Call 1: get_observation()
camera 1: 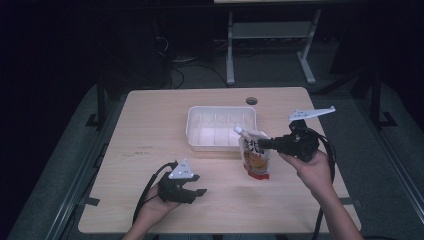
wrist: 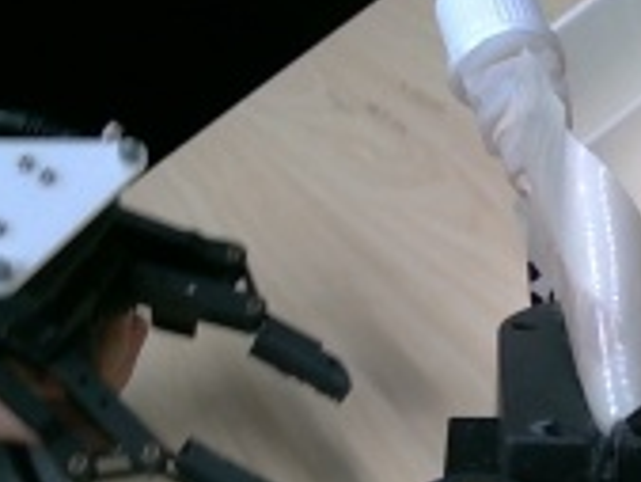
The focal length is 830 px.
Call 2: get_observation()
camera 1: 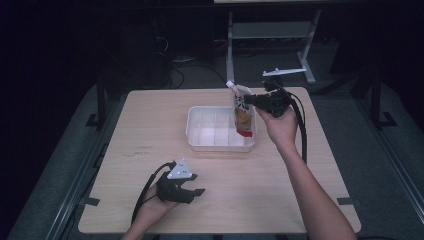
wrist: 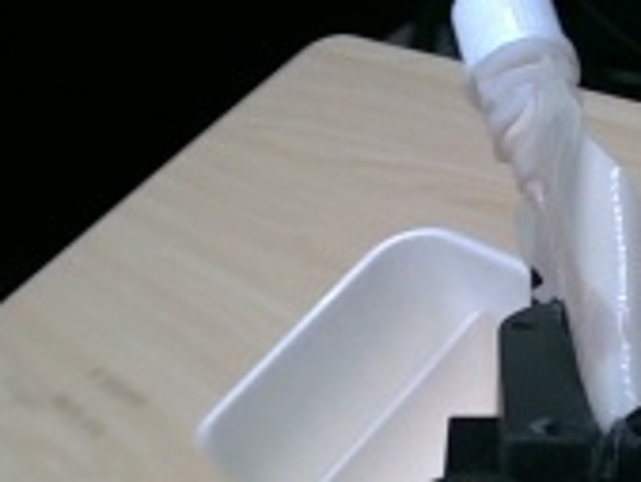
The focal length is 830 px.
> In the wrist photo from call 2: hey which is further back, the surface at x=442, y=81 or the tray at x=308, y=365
the surface at x=442, y=81
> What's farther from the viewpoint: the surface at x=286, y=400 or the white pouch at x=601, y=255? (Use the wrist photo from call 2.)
the surface at x=286, y=400
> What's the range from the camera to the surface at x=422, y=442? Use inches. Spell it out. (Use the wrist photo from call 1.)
fourteen inches
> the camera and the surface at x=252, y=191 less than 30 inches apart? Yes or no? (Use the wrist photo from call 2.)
yes
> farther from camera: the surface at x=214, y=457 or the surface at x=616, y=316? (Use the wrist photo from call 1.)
the surface at x=214, y=457
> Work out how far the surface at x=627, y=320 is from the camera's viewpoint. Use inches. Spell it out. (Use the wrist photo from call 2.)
three inches
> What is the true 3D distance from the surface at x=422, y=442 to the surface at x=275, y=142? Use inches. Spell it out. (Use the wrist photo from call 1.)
eleven inches
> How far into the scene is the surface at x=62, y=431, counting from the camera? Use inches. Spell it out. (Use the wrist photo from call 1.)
twelve inches
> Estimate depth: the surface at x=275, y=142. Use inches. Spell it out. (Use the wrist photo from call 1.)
twenty-three inches
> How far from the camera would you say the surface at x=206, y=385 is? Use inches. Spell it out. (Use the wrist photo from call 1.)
seventeen inches
